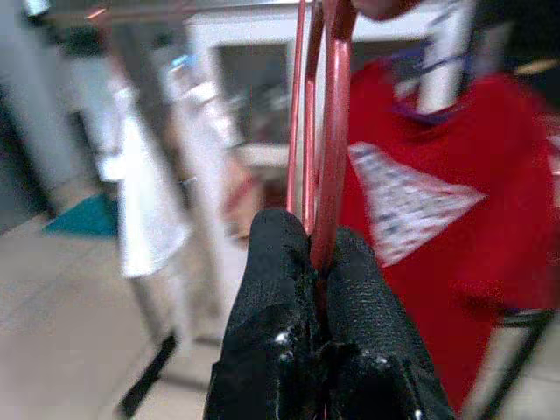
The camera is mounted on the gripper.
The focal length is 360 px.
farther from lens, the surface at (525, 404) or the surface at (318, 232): surface at (525, 404)
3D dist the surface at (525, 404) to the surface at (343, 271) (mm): 1154
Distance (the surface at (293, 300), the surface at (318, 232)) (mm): 16
